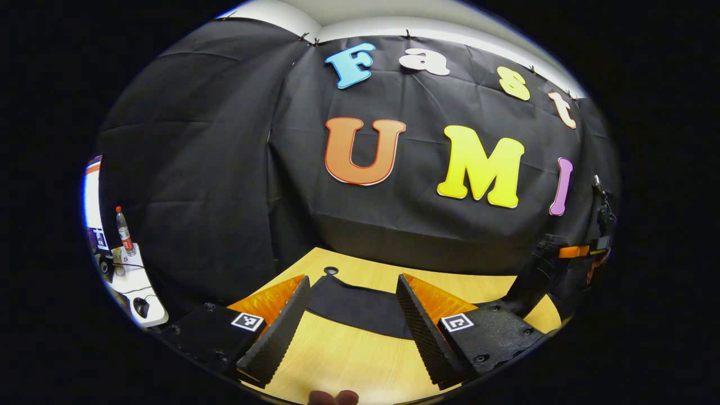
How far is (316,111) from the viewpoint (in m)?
0.657

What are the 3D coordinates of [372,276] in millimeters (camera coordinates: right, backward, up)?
(44, -590, -280)

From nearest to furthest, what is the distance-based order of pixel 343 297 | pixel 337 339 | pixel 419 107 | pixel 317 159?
pixel 337 339
pixel 343 297
pixel 419 107
pixel 317 159

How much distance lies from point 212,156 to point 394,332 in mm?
884

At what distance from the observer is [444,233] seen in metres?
0.597

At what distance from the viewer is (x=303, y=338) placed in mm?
288

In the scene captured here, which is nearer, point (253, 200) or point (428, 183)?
point (428, 183)

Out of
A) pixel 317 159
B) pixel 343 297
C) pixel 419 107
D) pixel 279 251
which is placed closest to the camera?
pixel 343 297

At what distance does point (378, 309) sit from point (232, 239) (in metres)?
0.666

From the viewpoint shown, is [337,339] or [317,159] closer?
[337,339]

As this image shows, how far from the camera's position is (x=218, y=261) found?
58.8cm

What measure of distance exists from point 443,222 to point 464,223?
8.3cm

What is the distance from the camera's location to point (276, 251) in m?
0.812

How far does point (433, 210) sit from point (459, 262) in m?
0.286

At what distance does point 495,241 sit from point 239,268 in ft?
3.665

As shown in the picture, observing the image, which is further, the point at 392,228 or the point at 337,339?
the point at 392,228

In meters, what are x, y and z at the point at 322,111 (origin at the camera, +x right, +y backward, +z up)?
(-0.157, -0.659, 0.458)

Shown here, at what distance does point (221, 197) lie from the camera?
0.578 m

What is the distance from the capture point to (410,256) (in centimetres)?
66.2

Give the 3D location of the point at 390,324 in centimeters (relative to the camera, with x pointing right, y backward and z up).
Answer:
(7.7, -35.6, -33.7)

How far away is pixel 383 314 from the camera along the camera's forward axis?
1.291ft

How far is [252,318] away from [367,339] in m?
0.383

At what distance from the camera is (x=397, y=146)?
59.4cm
